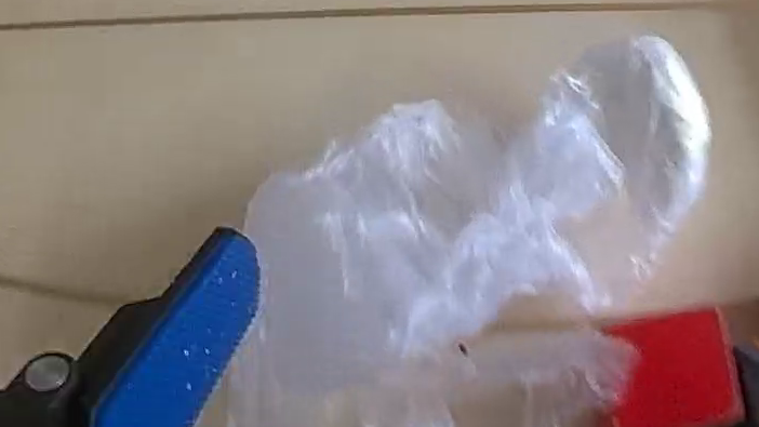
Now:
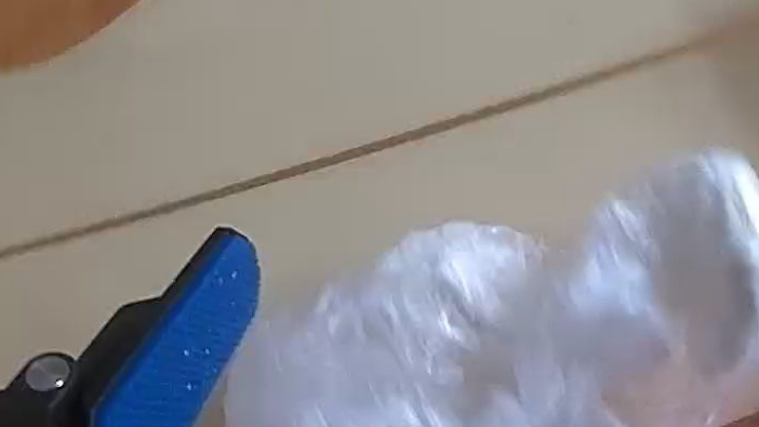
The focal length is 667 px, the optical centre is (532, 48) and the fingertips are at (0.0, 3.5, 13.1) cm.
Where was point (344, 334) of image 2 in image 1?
[347, 172]
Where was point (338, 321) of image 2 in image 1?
[342, 163]
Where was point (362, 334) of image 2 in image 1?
[363, 171]
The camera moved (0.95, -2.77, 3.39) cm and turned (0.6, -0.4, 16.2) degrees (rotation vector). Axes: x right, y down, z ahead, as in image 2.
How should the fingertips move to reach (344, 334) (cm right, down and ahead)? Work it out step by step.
In image 1: (347, 172)
Lens distortion: too large to triangulate
Depth ≈ 14.0 cm
Right of the camera ≈ -4.4 cm
Down from the camera ≈ 6.6 cm
From the fingertips = (right, down, depth) - fingertips = (-4.4, 6.6, 14.0) - (0.0, 3.5, 13.1) = (-4.4, 3.1, 0.9) cm
Would the fingertips close on that exact spot? no
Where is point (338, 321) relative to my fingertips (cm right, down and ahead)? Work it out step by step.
In image 1: (342, 163)
Lens distortion: too large to triangulate
Depth ≈ 14.2 cm
Right of the camera ≈ -4.5 cm
Down from the camera ≈ 6.4 cm
From the fingertips = (right, down, depth) - fingertips = (-4.5, 6.4, 14.2) - (0.0, 3.5, 13.1) = (-4.5, 2.9, 1.1) cm
Would the fingertips close on that exact spot? no
